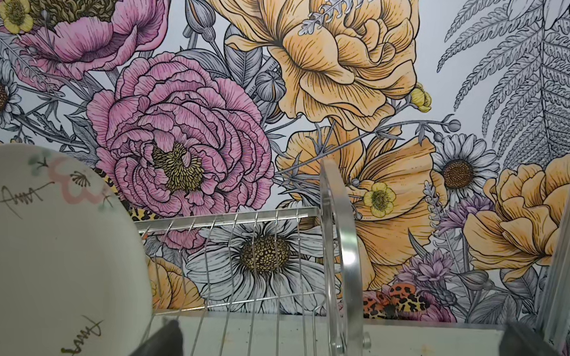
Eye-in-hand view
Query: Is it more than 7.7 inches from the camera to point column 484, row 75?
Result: Yes
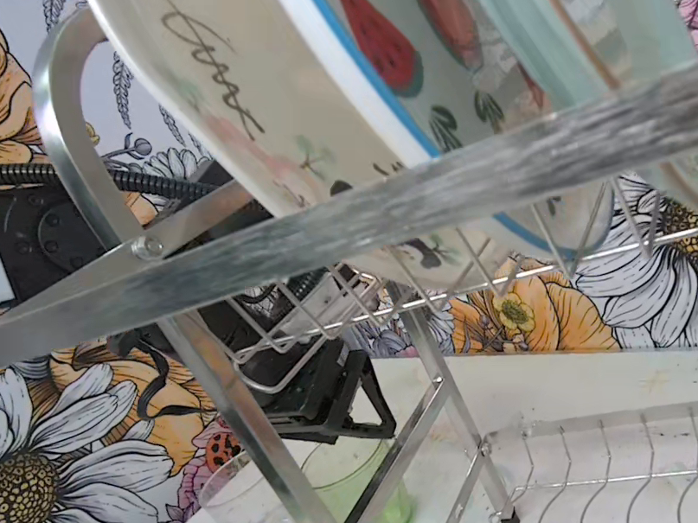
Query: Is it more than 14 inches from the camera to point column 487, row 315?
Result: Yes
